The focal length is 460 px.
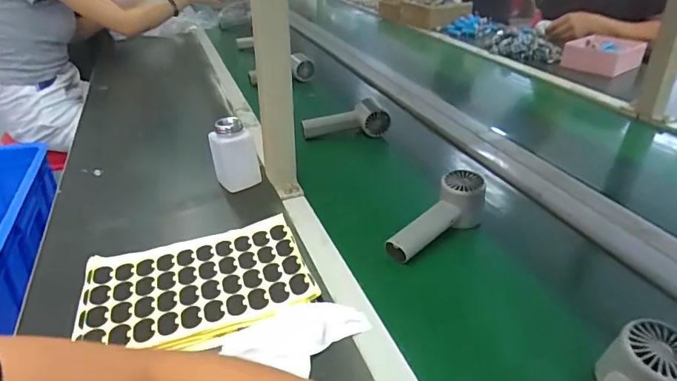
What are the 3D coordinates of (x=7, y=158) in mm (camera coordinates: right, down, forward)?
(-701, -67, 965)

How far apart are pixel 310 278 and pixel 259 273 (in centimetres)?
5.9

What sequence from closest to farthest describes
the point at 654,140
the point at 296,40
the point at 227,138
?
the point at 227,138 < the point at 654,140 < the point at 296,40

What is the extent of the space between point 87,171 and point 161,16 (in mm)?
650

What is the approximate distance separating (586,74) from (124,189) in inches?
44.86

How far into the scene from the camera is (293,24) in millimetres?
1718

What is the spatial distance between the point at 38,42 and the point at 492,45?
4.288 ft

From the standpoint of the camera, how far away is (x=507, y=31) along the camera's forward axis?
4.534ft

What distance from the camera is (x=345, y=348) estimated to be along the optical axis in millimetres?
421

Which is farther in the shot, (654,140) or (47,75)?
(47,75)

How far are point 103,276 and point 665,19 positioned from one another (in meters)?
1.012

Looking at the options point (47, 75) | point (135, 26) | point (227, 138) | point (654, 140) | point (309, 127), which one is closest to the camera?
point (227, 138)

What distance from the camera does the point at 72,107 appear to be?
140.8 centimetres

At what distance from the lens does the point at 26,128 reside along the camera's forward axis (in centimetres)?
134.9

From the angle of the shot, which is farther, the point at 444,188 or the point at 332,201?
the point at 332,201

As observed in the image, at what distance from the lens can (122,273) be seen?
50.6 cm

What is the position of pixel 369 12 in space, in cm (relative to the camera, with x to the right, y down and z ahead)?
(14.7, -82.6, 211.9)

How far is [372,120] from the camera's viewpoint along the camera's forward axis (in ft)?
2.664

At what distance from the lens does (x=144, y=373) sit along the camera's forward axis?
0.842 feet

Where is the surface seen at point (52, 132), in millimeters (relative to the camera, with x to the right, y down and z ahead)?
(-858, -174, 1364)

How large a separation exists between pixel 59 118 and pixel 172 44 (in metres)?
0.420

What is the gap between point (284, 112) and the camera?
1349 millimetres

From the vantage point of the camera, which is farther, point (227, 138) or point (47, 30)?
point (47, 30)
